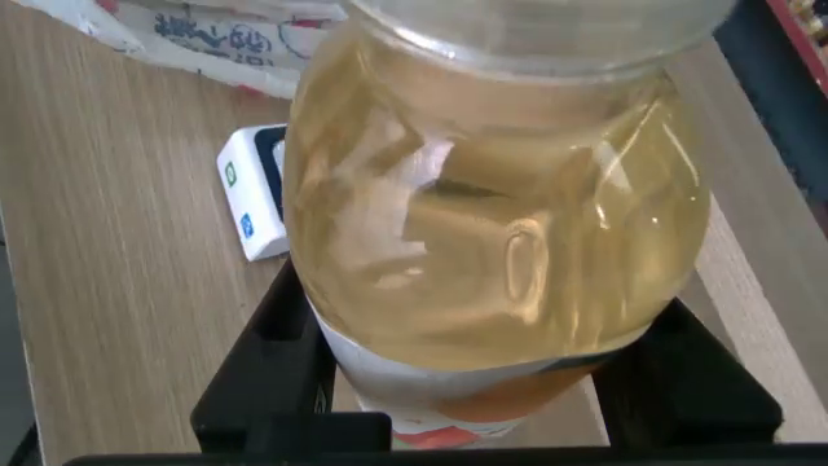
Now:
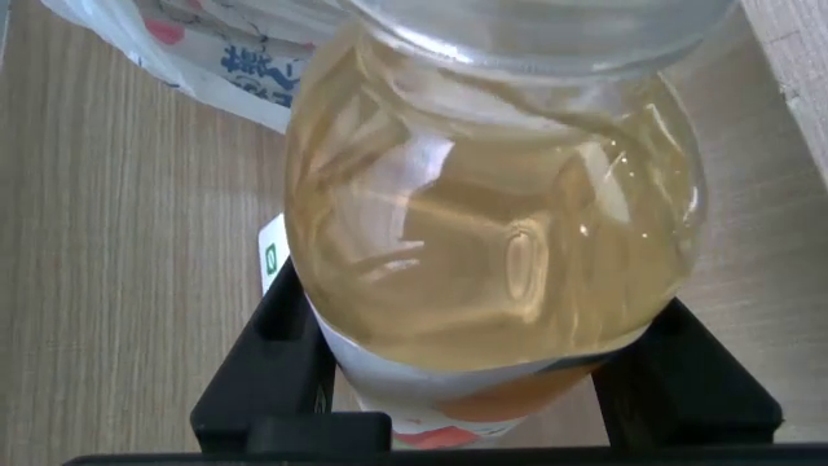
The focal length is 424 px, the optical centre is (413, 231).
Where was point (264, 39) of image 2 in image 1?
[186, 6]
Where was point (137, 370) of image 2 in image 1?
[143, 264]
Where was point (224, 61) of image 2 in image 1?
[157, 28]
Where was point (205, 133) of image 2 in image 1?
[154, 87]
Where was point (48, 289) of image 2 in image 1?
[60, 212]
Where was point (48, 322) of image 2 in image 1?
[67, 235]
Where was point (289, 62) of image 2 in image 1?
[212, 24]
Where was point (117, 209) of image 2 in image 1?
[97, 150]
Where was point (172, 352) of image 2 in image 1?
[166, 250]
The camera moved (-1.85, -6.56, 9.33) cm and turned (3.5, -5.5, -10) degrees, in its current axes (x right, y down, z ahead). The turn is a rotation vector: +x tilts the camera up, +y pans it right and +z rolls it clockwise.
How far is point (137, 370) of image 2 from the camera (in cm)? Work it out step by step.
Match in image 1: (143, 264)
Lens distortion: small
With the camera's turn undone = (143, 264) rotated by (-3.5, 5.5, 10) degrees = (192, 246)
Shift in y = 246 - 370 = -124 px
Pixels from centre = 246 - 231 = 15 px
Depth = (focal length * move down - pixels from centre * move ahead) / shift = (424 * (-6.56) - 15 * 9.33) / (-124) = (-2781.44 - 139.95) / (-124) = -2921.39 / (-124) = 23.6 cm
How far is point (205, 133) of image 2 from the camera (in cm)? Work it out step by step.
Match in image 1: (154, 87)
Lens distortion: small
With the camera's turn undone = (154, 87) rotated by (-3.5, 5.5, 10) degrees = (236, 85)
Shift in y = 85 - 133 = -48 px
Pixels from centre = 85 - 231 = -146 px
Depth = (focal length * move down - pixels from centre * move ahead) / shift = (424 * (-6.56) - (-146) * 9.33) / (-48) = (-2781.44 - (-1362.18)) / (-48) = -1419.26 / (-48) = 29.6 cm
